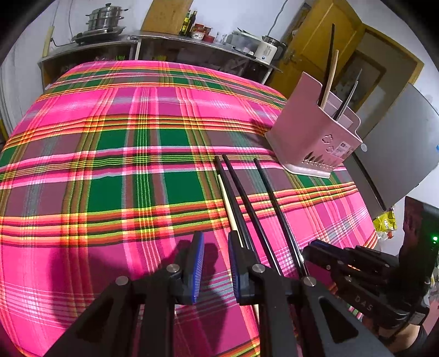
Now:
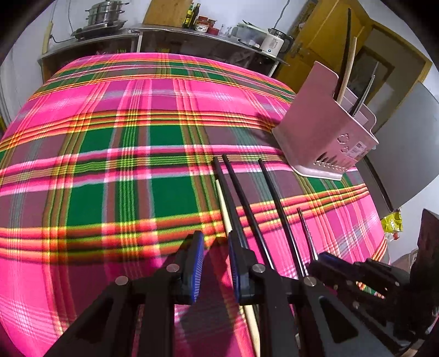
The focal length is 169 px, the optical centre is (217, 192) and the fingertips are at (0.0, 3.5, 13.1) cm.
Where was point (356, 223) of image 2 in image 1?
[345, 216]
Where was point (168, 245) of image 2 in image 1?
[180, 226]
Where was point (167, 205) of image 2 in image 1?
[178, 194]
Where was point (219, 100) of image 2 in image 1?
[218, 108]
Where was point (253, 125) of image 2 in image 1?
[248, 129]
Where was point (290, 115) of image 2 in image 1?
[281, 120]
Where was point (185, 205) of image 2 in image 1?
[193, 194]
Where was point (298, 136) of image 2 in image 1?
[288, 138]
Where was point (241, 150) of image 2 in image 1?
[238, 151]
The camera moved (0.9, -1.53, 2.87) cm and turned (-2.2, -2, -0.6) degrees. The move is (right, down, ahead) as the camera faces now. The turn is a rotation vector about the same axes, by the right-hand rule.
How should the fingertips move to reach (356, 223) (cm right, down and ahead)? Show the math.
Same point in image 1: (345, 216)
Lens distortion: too large to triangulate
Estimated depth ≈ 21.9 cm
Right of the camera ≈ 24.5 cm
Down from the camera ≈ 5.6 cm
From the fingertips = (right, down, depth) - fingertips = (24.5, 5.6, 21.9) - (0.0, 3.5, 13.1) = (24.5, 2.1, 8.8) cm
Would the fingertips close on that exact spot? no
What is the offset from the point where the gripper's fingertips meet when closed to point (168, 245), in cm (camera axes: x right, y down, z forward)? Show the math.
Same point in image 1: (180, 226)
Lens distortion: too large to triangulate
Estimated depth ≈ 11.9 cm
Right of the camera ≈ -3.7 cm
Down from the camera ≈ 4.0 cm
From the fingertips = (right, down, depth) - fingertips = (-3.7, 4.0, 11.9) - (0.0, 3.5, 13.1) = (-3.7, 0.5, -1.2) cm
Would the fingertips close on that exact spot? maybe
